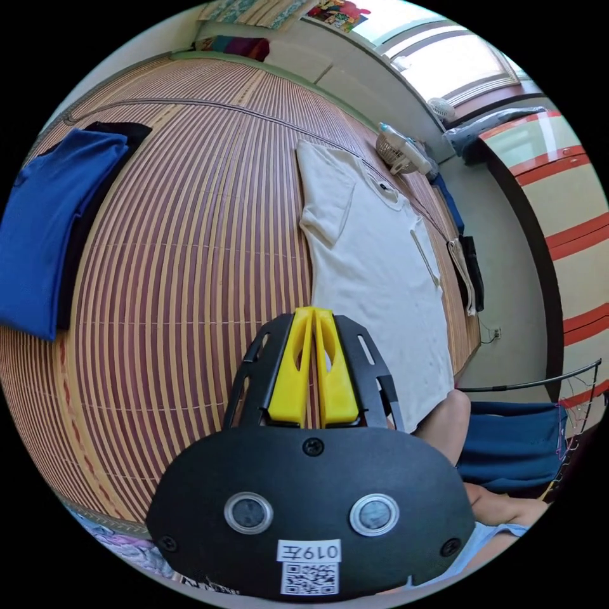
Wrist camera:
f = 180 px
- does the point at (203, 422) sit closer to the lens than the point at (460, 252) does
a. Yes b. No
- a. Yes
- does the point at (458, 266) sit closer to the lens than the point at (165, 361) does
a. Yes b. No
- b. No
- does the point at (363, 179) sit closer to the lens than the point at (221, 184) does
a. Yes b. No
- b. No
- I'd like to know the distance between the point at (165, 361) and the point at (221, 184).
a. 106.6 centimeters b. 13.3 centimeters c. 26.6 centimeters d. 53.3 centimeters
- c. 26.6 centimeters
